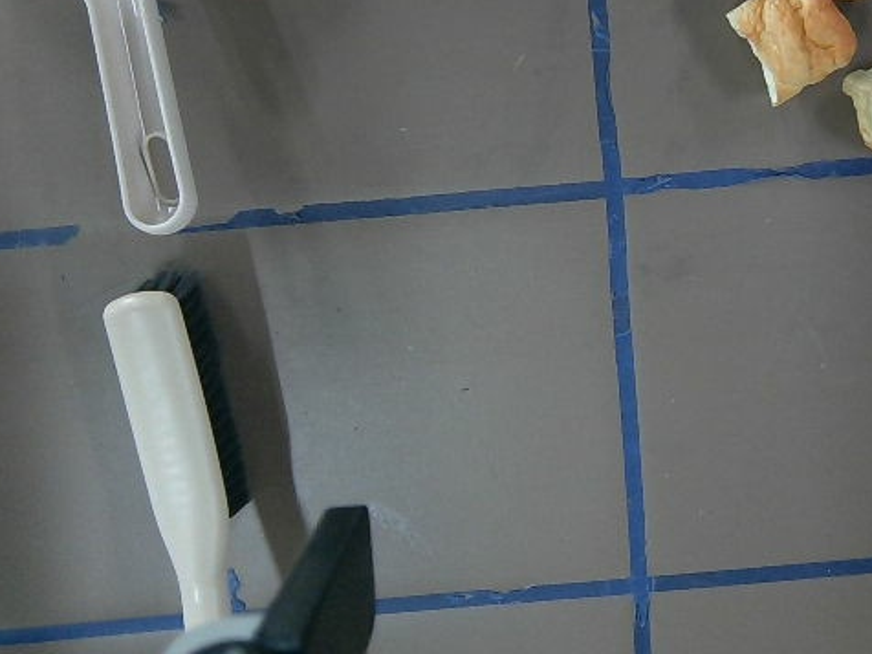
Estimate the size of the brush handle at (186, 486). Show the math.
Physical span ~ 17.9 cm
Opposite edges: (136, 294), (221, 618)
Span in the image = sqrt((221 - 136)**2 + (618 - 294)**2) = 335 px
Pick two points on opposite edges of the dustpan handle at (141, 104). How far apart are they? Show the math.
Physical span ~ 3.2 cm
Opposite edges: (106, 111), (175, 98)
Span in the image = sqrt((175 - 106)**2 + (111 - 98)**2) = 70 px
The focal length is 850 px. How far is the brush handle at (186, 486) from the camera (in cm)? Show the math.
Depth = focal length * physical span / span in the image = 850 * 17.9 / 335 = 45.4 cm
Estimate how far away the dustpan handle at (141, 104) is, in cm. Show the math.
Depth = focal length * physical span / span in the image = 850 * 3.2 / 70 = 38.9 cm
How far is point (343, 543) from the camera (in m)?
0.131
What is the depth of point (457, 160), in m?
0.477
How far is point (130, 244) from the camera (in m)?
0.483
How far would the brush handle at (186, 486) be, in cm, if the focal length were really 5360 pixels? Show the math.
Depth = focal length * physical span / span in the image = 5360 * 17.9 / 335 = 286.4 cm
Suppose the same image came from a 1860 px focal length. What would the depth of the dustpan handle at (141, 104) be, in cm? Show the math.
Depth = focal length * physical span / span in the image = 1860 * 3.2 / 70 = 85.0 cm
